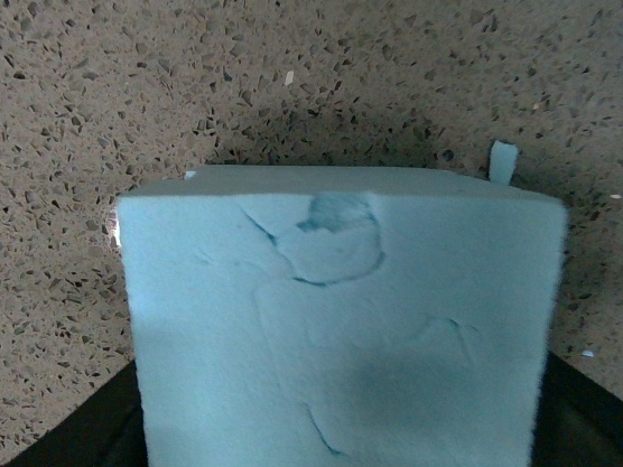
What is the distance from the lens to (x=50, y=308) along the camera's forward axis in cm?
11.4

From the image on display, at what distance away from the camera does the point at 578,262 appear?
11.4cm

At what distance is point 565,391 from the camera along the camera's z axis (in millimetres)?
75

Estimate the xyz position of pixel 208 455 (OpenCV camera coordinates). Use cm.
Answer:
(-1.5, 3.1, 6.3)

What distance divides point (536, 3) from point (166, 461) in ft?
0.383

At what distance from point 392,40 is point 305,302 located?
2.78 inches

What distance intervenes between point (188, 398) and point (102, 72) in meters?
0.080

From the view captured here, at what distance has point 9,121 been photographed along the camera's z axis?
0.104 m

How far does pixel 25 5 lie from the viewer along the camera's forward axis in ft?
0.323

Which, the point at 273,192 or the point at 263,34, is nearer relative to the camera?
the point at 273,192

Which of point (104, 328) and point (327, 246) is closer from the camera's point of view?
point (327, 246)

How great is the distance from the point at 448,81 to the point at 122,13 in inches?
3.00

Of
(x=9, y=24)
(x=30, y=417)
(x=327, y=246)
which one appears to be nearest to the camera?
(x=327, y=246)

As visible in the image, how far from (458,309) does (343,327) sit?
0.59 inches

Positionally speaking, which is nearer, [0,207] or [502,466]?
[502,466]

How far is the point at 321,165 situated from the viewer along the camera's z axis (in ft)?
0.350

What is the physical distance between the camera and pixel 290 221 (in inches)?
2.23

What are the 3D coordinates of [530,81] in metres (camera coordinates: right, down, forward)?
(0.050, -0.035, 0.104)

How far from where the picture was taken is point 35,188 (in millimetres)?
107

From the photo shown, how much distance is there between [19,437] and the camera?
0.123 m

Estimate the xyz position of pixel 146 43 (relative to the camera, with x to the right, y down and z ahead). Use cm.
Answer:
(-3.8, -4.4, 10.0)

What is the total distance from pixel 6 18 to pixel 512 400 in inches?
5.03

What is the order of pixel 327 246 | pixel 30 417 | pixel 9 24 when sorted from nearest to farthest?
pixel 327 246 < pixel 9 24 < pixel 30 417
